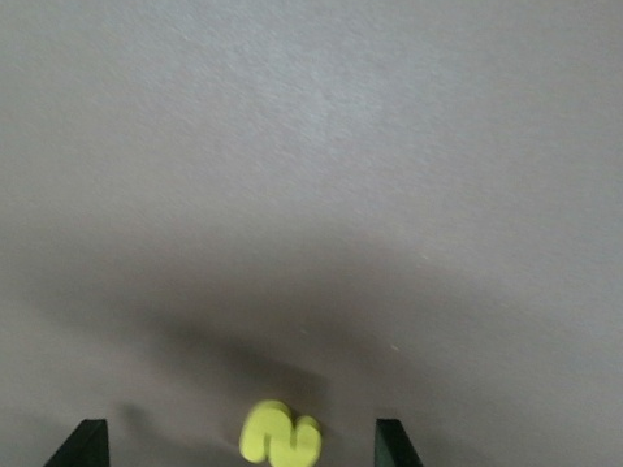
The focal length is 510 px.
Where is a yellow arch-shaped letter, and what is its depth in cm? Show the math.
Pixel: (271, 436)
Opposite edges: (245, 424), (319, 453)
Apparent size = sqrt((319 - 245)^2 + (453 - 424)^2) = 79 px
Real size ≈ 2.5 cm
Distance from the camera = focal length * real size / apparent size = 510 * 2.5 / 79 = 16.1 cm
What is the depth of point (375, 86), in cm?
15.4
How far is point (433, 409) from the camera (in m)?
0.164
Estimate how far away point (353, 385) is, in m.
0.164
